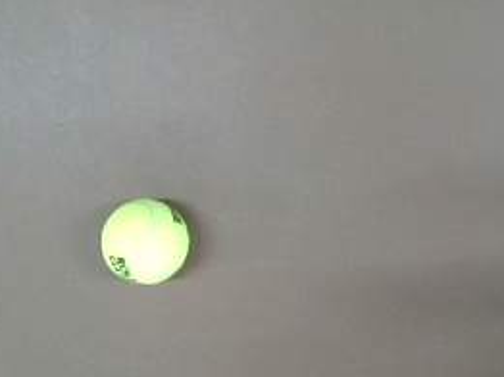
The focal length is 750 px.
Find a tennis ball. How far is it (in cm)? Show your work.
Location: (147, 237)
Edge pixels: (102, 241), (189, 241)
Span in pixels = 189 - 102 = 87 px
Physical span: about 6.8 cm
Distance from the camera = focal length * physical span / span in pixels = 750 * 6.8 / 87 = 58.6 cm
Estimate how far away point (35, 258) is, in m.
0.633
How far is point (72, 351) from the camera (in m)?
0.644
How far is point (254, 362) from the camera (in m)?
0.645
